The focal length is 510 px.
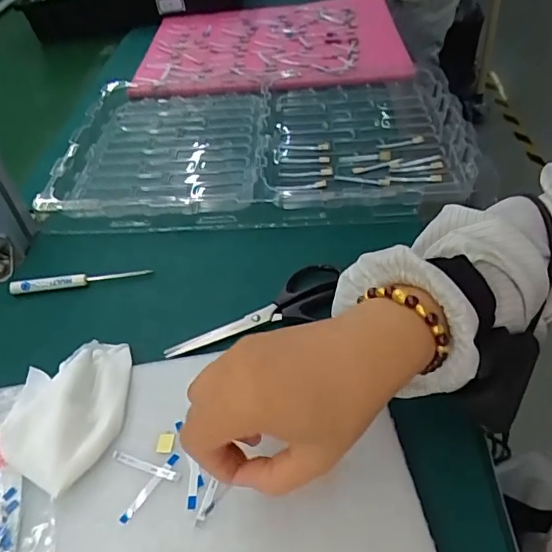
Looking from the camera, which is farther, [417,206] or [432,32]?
[432,32]

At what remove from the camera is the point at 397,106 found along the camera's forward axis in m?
0.648

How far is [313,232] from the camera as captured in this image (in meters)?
0.509

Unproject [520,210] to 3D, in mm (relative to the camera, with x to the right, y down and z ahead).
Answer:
(173, -47, 359)

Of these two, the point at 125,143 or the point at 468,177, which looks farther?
the point at 125,143

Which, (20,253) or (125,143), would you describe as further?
(125,143)

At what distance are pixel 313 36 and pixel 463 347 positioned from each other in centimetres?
65.8

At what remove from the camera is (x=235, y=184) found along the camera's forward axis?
0.566m

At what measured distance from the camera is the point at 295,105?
2.192 feet

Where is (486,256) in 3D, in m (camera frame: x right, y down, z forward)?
(0.134, -0.012, 0.321)

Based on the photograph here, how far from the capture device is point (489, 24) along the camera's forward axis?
1.509 m

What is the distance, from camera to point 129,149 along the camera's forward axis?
25.42 inches

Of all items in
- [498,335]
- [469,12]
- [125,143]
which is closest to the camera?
[498,335]

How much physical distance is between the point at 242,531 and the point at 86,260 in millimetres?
297

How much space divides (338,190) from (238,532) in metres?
0.355

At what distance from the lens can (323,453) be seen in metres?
0.275

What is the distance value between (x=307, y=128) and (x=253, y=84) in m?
0.148

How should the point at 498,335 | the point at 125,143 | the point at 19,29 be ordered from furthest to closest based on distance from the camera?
the point at 19,29, the point at 125,143, the point at 498,335

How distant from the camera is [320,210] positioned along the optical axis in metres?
0.515

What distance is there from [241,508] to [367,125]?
47.8cm

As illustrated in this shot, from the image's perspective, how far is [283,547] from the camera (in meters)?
0.292

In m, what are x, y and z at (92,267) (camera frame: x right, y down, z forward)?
(-0.174, -0.008, 0.481)

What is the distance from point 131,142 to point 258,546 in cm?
51.7
